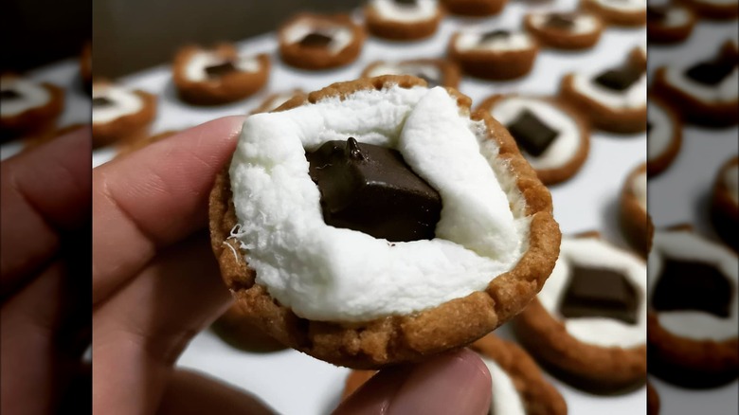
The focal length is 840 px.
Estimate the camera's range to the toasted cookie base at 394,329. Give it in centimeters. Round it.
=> 11
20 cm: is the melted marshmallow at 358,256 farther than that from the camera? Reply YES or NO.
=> NO
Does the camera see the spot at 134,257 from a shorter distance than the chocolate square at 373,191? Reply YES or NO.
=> NO
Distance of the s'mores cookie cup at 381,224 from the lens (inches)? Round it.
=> 5
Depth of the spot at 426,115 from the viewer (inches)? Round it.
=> 5
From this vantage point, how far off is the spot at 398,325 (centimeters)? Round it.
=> 11
